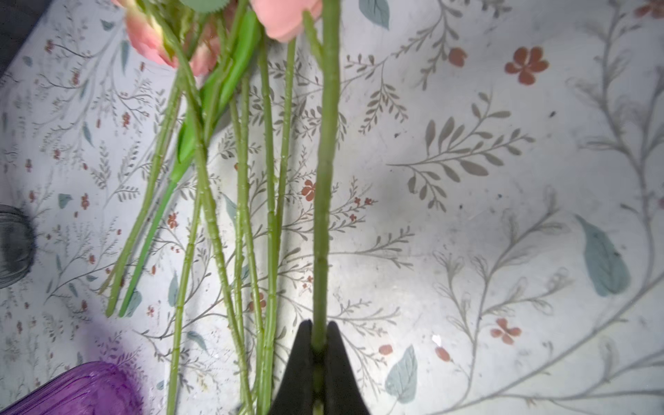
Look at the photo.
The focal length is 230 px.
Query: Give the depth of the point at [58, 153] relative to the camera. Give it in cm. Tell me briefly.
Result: The point at [58, 153] is at a depth of 28.3 cm.
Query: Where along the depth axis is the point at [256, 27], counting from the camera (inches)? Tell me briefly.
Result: The distance between the lens and the point at [256, 27] is 4.9 in.
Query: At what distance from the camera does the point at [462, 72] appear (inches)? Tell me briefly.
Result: From where the picture was taken, the point at [462, 72] is about 4.9 in away.
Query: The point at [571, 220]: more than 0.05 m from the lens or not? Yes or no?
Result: yes
